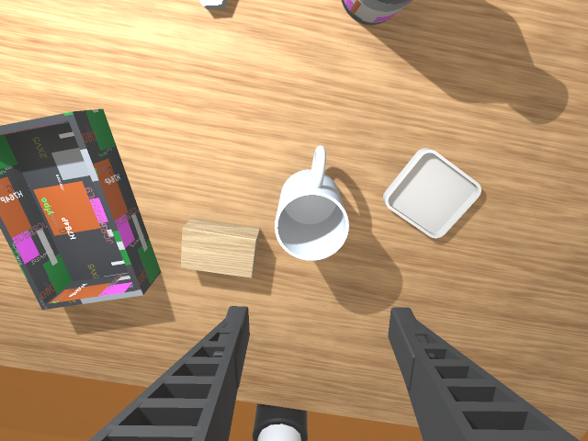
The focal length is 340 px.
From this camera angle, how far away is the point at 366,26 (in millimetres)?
360

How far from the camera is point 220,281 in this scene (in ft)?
1.557

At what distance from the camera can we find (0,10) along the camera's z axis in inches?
14.28

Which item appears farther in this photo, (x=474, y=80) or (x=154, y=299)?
(x=154, y=299)

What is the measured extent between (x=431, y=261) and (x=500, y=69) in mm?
238

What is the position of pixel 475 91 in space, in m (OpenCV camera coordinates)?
(0.201, -0.143, 0.381)

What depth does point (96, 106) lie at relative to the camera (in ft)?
1.296

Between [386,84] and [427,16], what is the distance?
0.246 feet

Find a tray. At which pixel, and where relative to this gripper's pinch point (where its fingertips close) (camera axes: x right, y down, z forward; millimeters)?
[431, 193], offset (156, -82, 256)

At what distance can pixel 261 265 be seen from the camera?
465 mm

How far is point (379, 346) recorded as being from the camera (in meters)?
0.509

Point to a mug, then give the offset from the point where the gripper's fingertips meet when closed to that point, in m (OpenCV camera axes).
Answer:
(311, 215), offset (0.011, -0.055, 0.268)

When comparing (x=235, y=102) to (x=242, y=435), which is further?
(x=242, y=435)

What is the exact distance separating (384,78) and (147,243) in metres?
0.352

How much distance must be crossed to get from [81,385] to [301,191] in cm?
166.9

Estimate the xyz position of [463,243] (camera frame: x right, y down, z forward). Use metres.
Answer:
(0.221, 0.031, 0.447)

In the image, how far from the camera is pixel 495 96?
0.382m

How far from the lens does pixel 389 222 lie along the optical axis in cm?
43.8

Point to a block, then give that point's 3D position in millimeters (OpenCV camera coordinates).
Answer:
(219, 247), at (-90, 33, 413)

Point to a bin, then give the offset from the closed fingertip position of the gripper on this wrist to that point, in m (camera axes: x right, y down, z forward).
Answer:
[71, 211], offset (-0.297, -0.060, 0.275)

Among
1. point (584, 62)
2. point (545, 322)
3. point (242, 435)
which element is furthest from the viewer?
point (242, 435)
